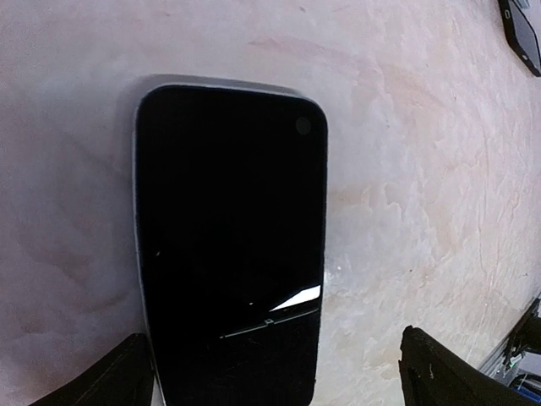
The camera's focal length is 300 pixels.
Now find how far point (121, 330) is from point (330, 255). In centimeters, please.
9.2 cm.
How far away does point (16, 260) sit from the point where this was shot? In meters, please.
0.072 m.
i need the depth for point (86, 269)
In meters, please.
0.085 m.
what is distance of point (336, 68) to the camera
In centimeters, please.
11.9 cm.
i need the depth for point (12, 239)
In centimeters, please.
7.1 cm.
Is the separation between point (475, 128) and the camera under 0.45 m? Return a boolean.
True
